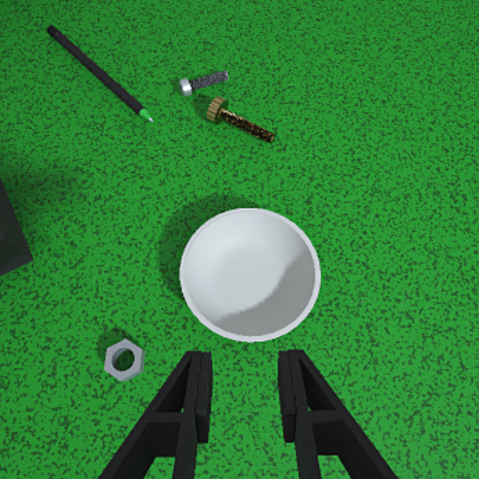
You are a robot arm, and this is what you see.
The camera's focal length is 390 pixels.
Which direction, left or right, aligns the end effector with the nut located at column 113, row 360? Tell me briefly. Should be left.
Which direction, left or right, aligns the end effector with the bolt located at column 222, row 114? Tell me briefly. Should be left.
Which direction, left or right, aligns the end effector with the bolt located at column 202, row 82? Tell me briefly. Should be left.
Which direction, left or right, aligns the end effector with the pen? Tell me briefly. Should be left.
